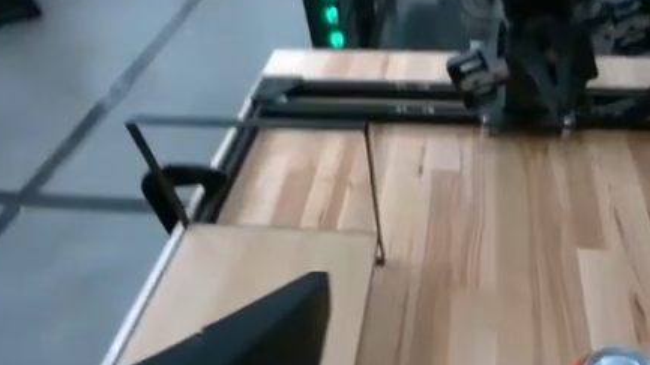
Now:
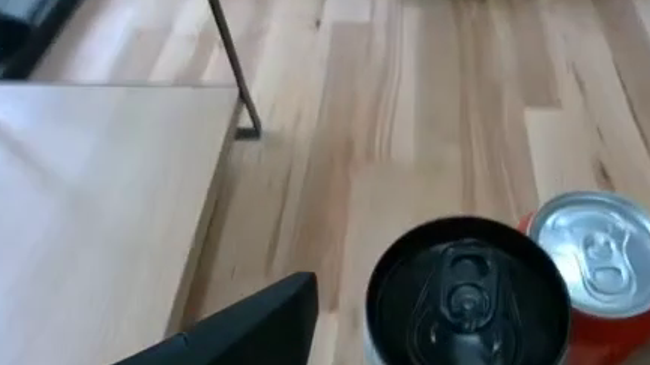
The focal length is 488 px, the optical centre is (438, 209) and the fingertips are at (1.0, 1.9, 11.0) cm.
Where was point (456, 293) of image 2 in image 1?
out of view
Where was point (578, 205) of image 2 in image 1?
[613, 355]
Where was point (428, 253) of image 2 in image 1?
out of view
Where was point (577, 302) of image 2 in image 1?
out of view
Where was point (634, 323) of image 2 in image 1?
out of view
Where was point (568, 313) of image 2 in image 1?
out of view
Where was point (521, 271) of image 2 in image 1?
out of view
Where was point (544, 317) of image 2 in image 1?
out of view
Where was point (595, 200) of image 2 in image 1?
[624, 353]
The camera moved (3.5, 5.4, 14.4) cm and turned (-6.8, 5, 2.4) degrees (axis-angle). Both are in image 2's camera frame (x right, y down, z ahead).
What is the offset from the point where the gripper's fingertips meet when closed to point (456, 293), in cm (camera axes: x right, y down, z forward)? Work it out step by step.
Match in image 1: out of view, so can't triangulate
Depth ≈ 13.1 cm
Right of the camera = (x - centre x) * depth / focal length = (456 - 438) * 13.1 / 488 = 0.5 cm
Down from the camera = (y - centre y) * depth / focal length = (293 - 209) * 13.1 / 488 = 2.3 cm
From the fingertips = (right, down, depth) - fingertips = (0.5, 2.3, 13.1) - (1.0, 1.9, 11.0) = (-0.5, 0.4, 2.1) cm
Between the fingers? no
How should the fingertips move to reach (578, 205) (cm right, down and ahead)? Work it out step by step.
Match in image 1: (613, 355)
Lens distortion: small
Without the rotation = (613, 355) rotated by (6.8, -5, -2.4) degrees = (567, 285)
Disparity in y = 285 - 205 = 80 px
Pixels from centre = 285 - 209 = 76 px
Depth = (focal length * move down - pixels from centre * move ahead) / disparity = (488 * 5.4 - 76 * 14.4) / 80 = (2635.2 - 1094.4) / 80 = 1540.8 / 80 = 19.3 cm
Right of the camera = (x - centre x) * depth / focal length = (578 - 438) * 19.3 / 488 = 5.5 cm
Down from the camera = (y - centre y) * depth / focal length = (205 - 209) * 19.3 / 488 = -0.2 cm
From the fingertips = (right, down, depth) - fingertips = (5.5, -0.2, 19.3) - (1.0, 1.9, 11.0) = (4.5, -2.1, 8.3) cm
Between the fingers? no
